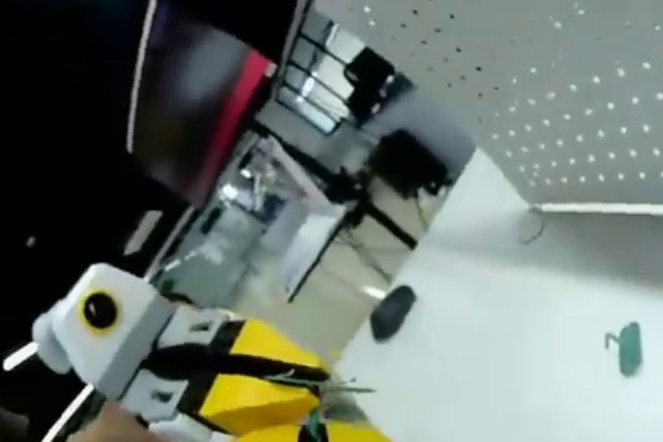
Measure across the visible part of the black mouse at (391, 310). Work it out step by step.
Real size ~ 9.9 cm
Opposite edges: (376, 339), (405, 285)
Apparent size = sqrt((405 - 376)**2 + (339 - 285)**2) = 61 px
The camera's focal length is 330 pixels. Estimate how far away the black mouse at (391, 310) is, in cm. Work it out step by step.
Depth = focal length * real size / apparent size = 330 * 9.9 / 61 = 53.6 cm
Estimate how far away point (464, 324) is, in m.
0.37
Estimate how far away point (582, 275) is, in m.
0.25
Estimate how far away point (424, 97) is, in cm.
202.6
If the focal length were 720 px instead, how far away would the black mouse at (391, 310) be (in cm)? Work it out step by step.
Depth = focal length * real size / apparent size = 720 * 9.9 / 61 = 116.9 cm
